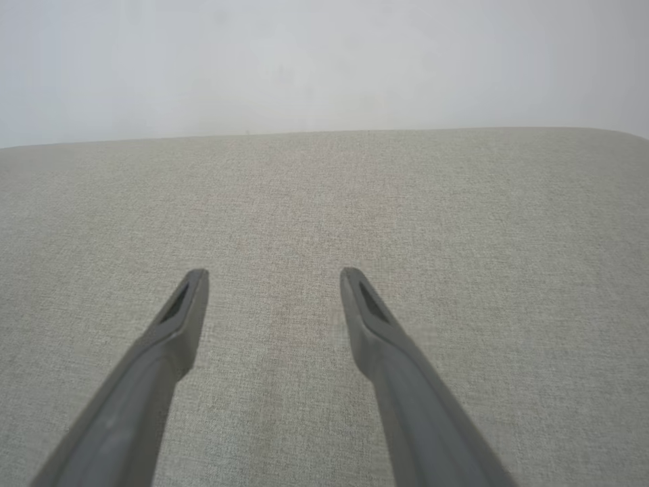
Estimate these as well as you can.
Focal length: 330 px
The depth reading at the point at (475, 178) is 320 mm.
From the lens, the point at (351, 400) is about 186 mm away.
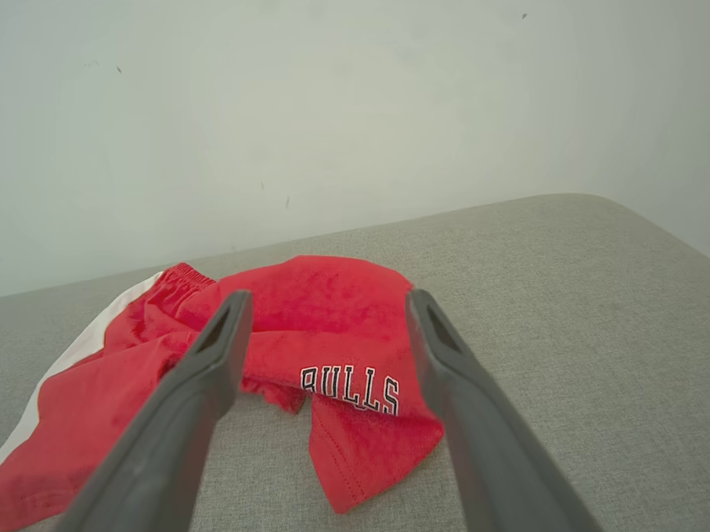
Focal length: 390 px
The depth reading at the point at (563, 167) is 620 mm.
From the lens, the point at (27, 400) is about 307 mm away.
